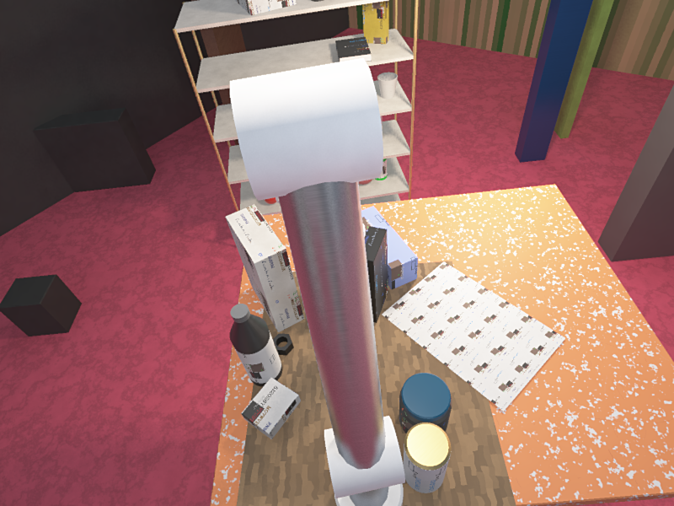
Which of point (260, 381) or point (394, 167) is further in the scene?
point (394, 167)

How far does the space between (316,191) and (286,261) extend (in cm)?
50.7

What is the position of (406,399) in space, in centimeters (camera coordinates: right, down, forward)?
(11.1, 23.4, 68.4)

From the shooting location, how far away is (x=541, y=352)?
2.698ft

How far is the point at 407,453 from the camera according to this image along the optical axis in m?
0.606

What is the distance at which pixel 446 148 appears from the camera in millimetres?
2669

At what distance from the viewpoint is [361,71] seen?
0.872 ft

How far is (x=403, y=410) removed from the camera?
2.265 feet

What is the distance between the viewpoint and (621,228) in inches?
71.97

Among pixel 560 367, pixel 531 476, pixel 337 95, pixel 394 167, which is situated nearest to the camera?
pixel 337 95

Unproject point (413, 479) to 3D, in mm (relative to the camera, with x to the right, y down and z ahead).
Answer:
(115, 342, 645)

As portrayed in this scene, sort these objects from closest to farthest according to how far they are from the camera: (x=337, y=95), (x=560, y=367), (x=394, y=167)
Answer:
(x=337, y=95)
(x=560, y=367)
(x=394, y=167)

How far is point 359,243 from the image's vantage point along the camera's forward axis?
337 millimetres

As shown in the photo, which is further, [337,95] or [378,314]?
[378,314]

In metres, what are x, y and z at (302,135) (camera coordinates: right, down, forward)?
(-0.021, -0.072, 0.260)

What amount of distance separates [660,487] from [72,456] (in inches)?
69.12

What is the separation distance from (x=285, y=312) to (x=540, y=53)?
1.996 metres

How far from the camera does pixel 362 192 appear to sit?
82.12 inches

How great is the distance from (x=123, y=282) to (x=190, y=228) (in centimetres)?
44.9

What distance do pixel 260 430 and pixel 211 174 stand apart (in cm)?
221.8

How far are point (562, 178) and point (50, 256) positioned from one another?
9.331ft

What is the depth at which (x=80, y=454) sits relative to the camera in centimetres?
155.7
